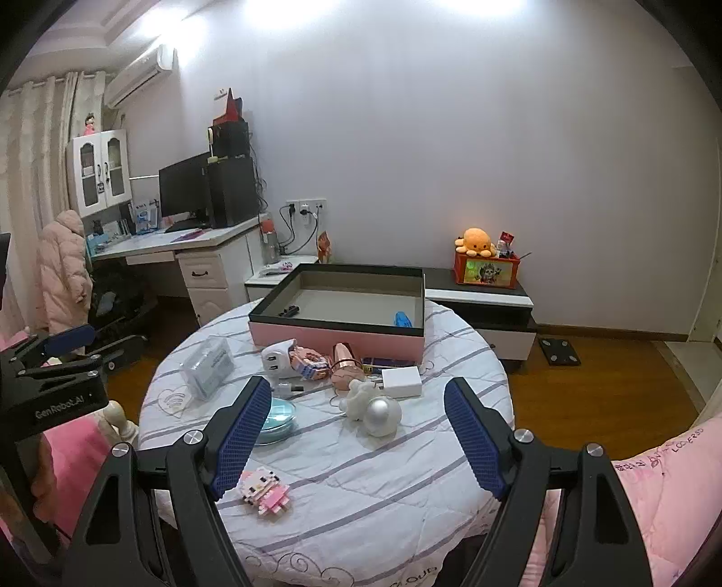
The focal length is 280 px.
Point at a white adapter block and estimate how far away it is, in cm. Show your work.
Position in the image: (402, 382)
Edges: (398, 367), (401, 398)
Apparent size = √((401 − 398)² + (398 − 367)²) = 31 px
True size ≈ 4.1 cm
Depth = focal length × true size ÷ apparent size = 280 × 4.1 ÷ 31 = 37.0 cm
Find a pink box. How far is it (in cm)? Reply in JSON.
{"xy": [334, 337], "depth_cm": 40.9}
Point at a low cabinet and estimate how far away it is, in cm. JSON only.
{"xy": [479, 294], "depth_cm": 123.9}
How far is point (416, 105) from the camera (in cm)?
113.2
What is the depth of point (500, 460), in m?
0.065
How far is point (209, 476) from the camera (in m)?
0.062
